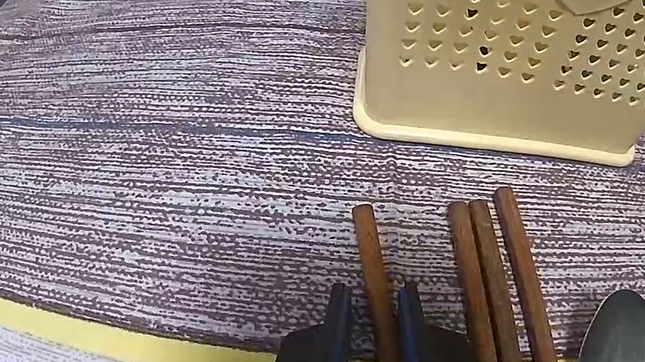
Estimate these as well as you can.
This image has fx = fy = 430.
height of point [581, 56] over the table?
About 0.052 meters
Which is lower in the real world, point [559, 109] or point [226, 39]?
Point [226, 39]
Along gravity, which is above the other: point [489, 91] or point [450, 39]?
Point [450, 39]
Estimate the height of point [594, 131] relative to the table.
About 0.017 meters
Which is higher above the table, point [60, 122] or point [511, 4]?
Point [511, 4]
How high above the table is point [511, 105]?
About 0.023 meters
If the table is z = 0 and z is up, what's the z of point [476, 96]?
About 0.025 meters
